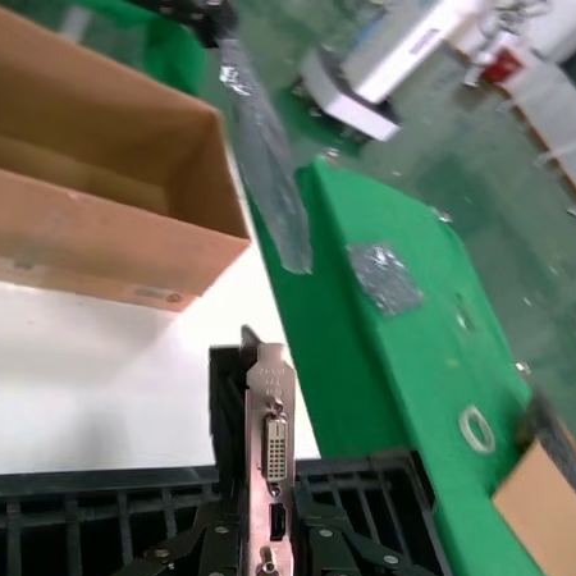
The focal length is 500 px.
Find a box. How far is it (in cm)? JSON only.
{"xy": [48, 192], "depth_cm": 45.9}
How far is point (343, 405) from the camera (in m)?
1.030
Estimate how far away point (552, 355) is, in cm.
360.6
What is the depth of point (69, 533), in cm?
35.0
